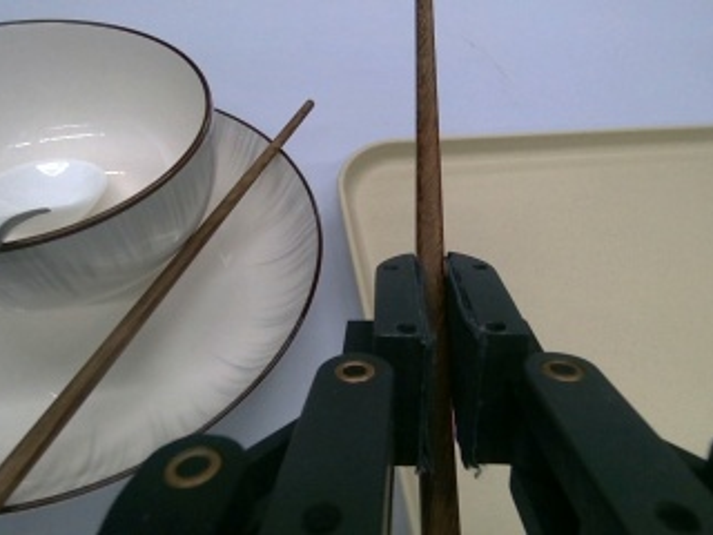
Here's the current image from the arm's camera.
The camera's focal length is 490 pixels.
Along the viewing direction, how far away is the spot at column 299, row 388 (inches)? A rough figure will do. 7 in from the camera.
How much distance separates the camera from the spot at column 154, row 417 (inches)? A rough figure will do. Estimated at 7 in.
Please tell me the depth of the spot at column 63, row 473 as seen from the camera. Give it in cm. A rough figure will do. It's roughly 15 cm from the lens.
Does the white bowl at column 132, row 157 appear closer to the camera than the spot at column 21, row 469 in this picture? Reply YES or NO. NO
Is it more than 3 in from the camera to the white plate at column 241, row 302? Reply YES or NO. YES
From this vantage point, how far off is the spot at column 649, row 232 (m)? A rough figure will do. Roughly 0.24 m.
